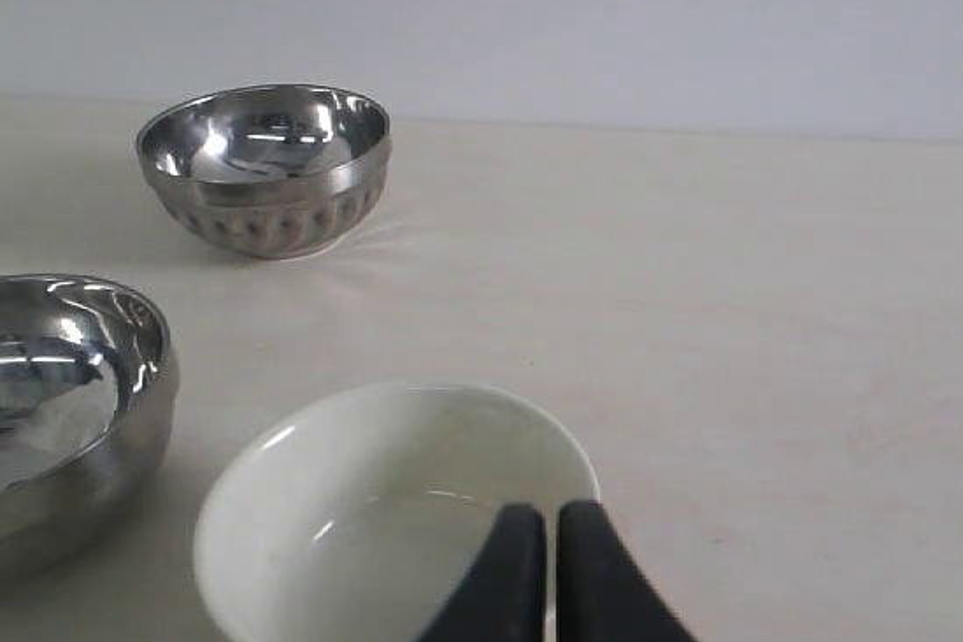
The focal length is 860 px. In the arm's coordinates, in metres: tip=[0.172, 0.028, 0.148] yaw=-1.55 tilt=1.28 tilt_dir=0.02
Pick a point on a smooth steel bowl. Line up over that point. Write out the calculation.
Smooth steel bowl: at (62, 409)
Where the gripper would land: below the picture
Error right in the picture ≈ -0.198 m
Error up in the picture ≈ 0.190 m
Picture right, in the arm's axes = (cos(yaw), sin(yaw)) = (cos(-1.55), sin(-1.55)) = (0.021, -1.000)
Picture up, in the arm's axes = (-sin(yaw), cos(yaw)) = (1.000, 0.021)
Move = error right × picture right + error up × picture up = -0.198 × (0.021, -1.000) + 0.190 × (1.000, 0.021) = (0.186, 0.202) m
New position = tip + move = (0.172, 0.028) + (0.186, 0.202) = (0.358, 0.230) m
Distance to move = √(0.186² + 0.202²) = 0.275 m
Lined up to begin with (within 0.02 m)? 0.275 ≥ 0.02, so no
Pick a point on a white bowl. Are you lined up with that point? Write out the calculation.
White bowl: at (385, 523)
Where the gripper would land: below the picture
Error right in the picture ≈ -0.065 m
Error up in the picture ≈ 0.153 m
Picture right, in the arm's axes = (cos(yaw), sin(yaw)) = (cos(-1.55), sin(-1.55)) = (0.021, -1.000)
Picture up, in the arm's axes = (-sin(yaw), cos(yaw)) = (1.000, 0.021)
Move = error right × picture right + error up × picture up = -0.065 × (0.021, -1.000) + 0.153 × (1.000, 0.021) = (0.152, 0.068) m
New position = tip + move = (0.172, 0.028) + (0.152, 0.068) = (0.324, 0.096) m
Distance to move = √(0.152² + 0.068²) = 0.167 m
Lined up (within 0.02 m)? 0.167 ≥ 0.02, so no
